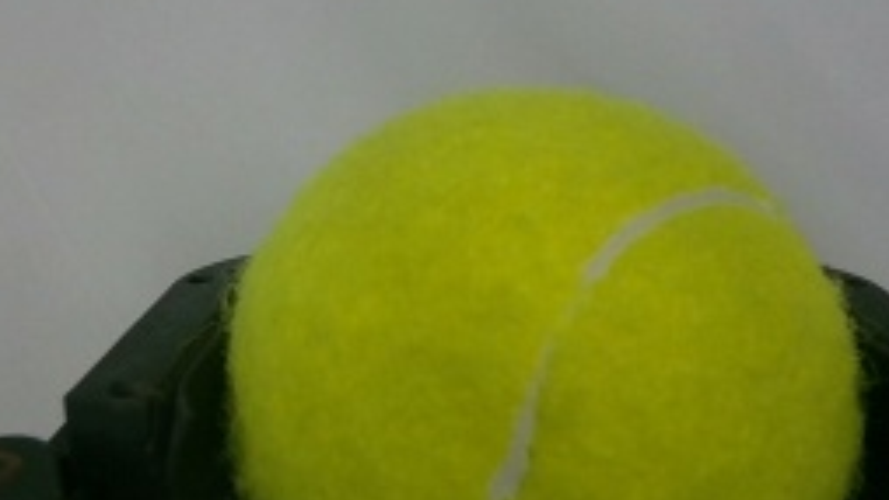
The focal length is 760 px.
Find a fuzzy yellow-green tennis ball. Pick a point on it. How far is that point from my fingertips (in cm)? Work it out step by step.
Where the fingertips would meet: at (513, 319), depth ≈ 11.2 cm
Fuzzy yellow-green tennis ball: at (544, 361), depth ≈ 6.2 cm
Forward = object depth − fingertip depth = 6.2 − 11.2 = -5.0 cm
Right of the fingertips ≈ -0.2 cm
Down from the fingertips ≈ 0.0 cm
Total distance = √(forward² + right² + down²) = √((-5.0)² + (-0.2)² + 0.0²) = 5.0 cm
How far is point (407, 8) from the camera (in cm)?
15.2
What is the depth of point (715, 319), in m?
0.064
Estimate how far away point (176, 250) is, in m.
0.140
